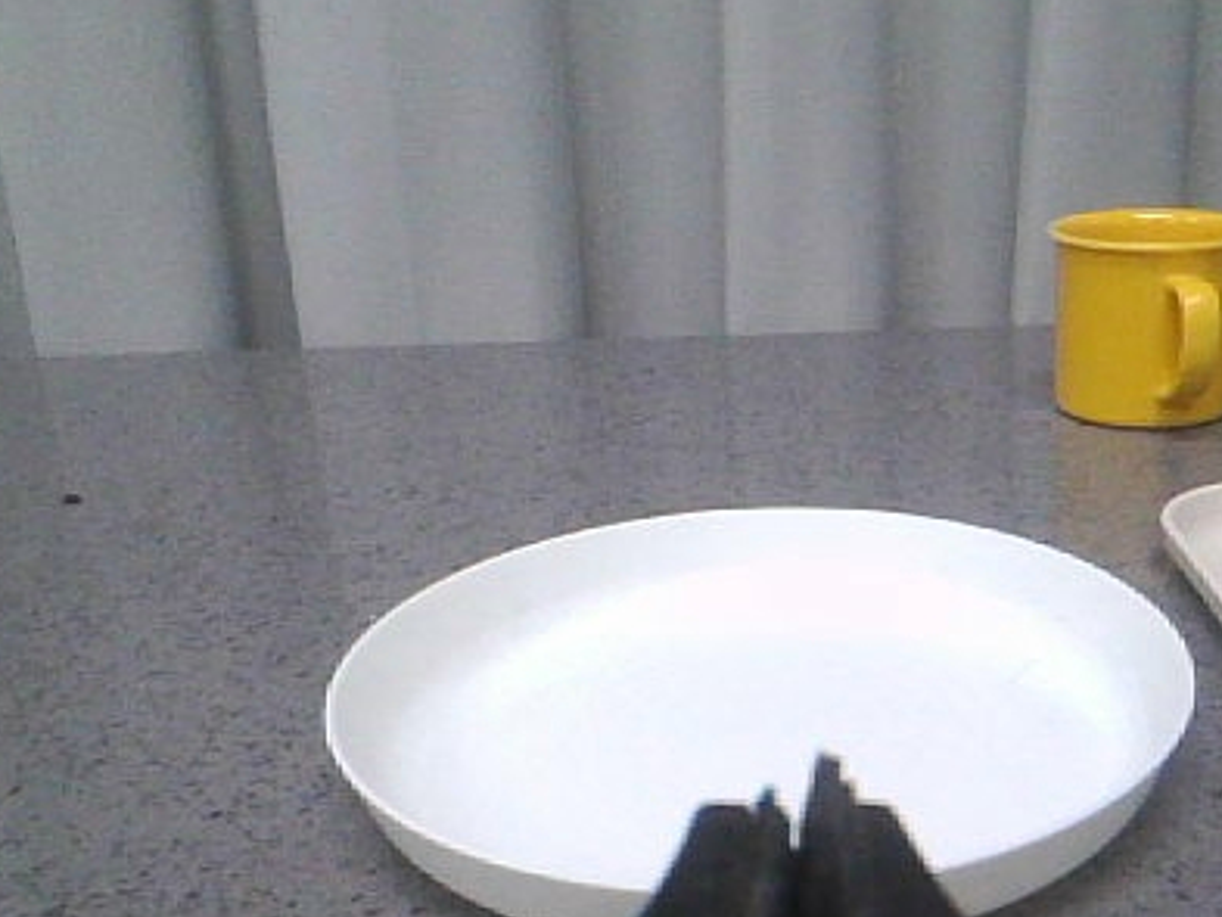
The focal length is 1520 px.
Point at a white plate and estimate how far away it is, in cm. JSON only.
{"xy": [738, 679], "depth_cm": 36.7}
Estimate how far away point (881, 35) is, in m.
0.672
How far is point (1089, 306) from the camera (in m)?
0.543
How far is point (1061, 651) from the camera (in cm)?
36.7
